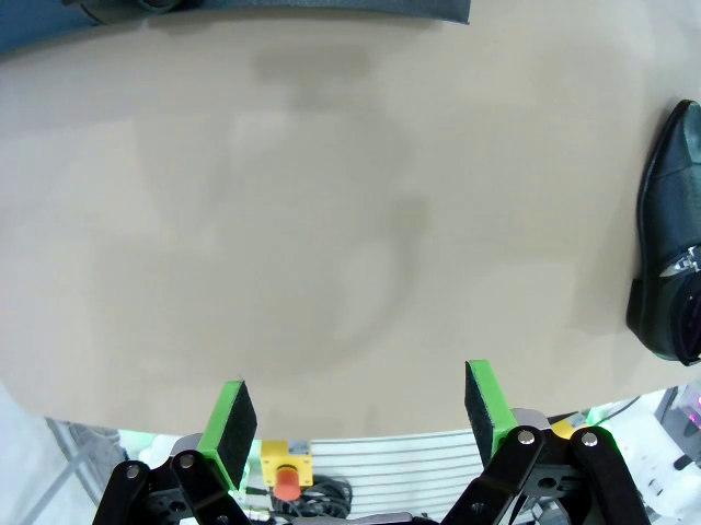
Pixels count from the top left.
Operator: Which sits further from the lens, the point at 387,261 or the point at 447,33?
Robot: point at 387,261
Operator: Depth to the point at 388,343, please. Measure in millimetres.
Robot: 356
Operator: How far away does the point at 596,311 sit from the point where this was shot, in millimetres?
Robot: 374
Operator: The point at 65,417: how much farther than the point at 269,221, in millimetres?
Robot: 57
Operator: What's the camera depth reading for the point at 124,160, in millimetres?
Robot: 266
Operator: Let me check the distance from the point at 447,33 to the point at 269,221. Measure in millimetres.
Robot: 199
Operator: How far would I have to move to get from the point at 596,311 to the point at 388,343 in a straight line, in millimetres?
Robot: 234
